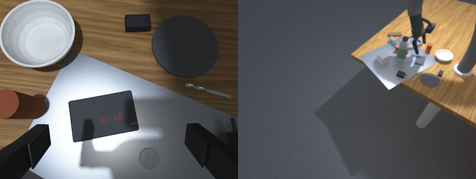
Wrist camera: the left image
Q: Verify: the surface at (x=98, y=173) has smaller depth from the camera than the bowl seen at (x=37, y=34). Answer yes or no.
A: Yes
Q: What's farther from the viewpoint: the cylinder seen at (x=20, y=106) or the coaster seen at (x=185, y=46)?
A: coaster
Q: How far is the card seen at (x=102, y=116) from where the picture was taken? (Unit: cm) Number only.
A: 19.5
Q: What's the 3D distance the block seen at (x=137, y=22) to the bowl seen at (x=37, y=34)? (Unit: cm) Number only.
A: 14.3
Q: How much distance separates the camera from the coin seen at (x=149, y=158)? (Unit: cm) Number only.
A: 18.5
